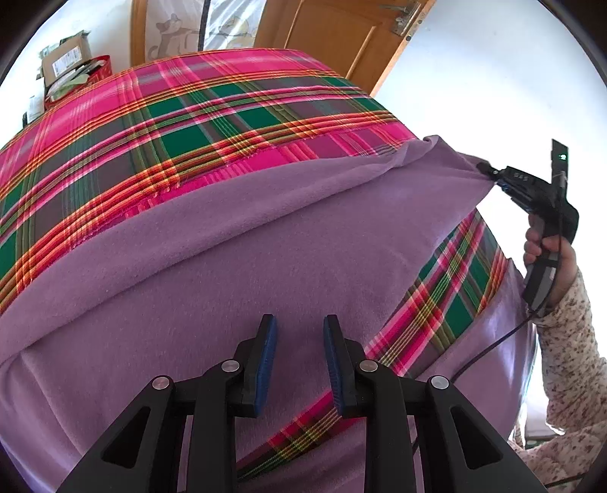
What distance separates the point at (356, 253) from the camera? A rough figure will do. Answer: By my estimate, the point at (356, 253) is 6 inches from the camera.
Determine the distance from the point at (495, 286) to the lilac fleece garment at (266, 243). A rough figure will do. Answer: Straight-line distance, the point at (495, 286) to the lilac fleece garment at (266, 243): 11 inches.
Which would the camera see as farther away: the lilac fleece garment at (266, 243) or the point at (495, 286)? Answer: From the camera's viewpoint, the farther of the lilac fleece garment at (266, 243) and the point at (495, 286) is the point at (495, 286).
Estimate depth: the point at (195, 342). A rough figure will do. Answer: In this image, the depth of the point at (195, 342) is roughly 4 inches.
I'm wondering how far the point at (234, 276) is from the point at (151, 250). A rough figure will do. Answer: The actual distance between the point at (151, 250) and the point at (234, 276) is close to 2 inches.
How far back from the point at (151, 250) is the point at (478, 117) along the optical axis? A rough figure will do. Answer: The range offset of the point at (478, 117) beyond the point at (151, 250) is 20 inches.
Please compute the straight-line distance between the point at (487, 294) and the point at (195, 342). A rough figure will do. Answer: The real-world distance between the point at (487, 294) and the point at (195, 342) is approximately 11 inches.
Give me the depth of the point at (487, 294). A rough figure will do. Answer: The camera is separated from the point at (487, 294) by 8 inches.
